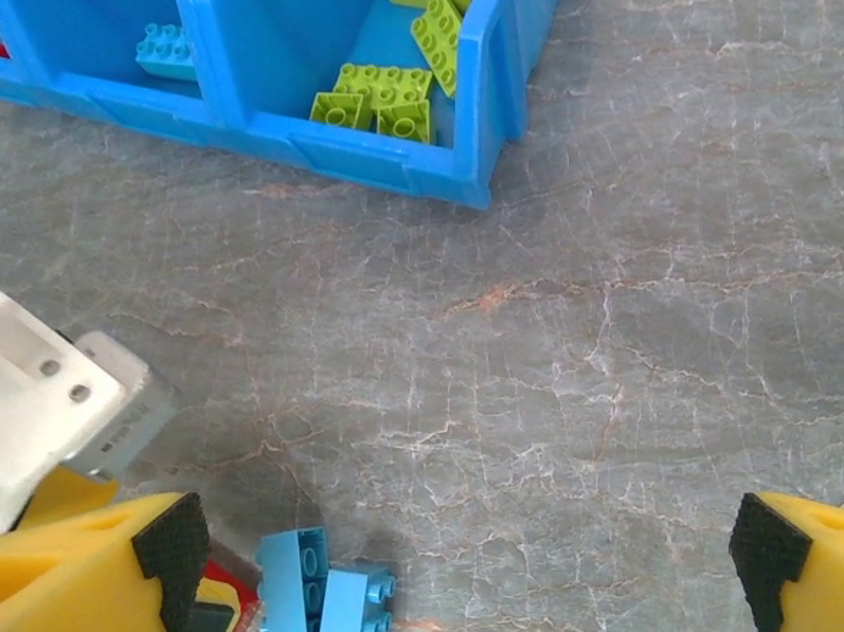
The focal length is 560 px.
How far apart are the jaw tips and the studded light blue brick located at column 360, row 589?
7.4 in

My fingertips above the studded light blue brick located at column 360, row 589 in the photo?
Yep

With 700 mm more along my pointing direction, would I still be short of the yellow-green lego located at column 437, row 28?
Nope

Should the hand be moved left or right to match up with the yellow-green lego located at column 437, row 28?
Left

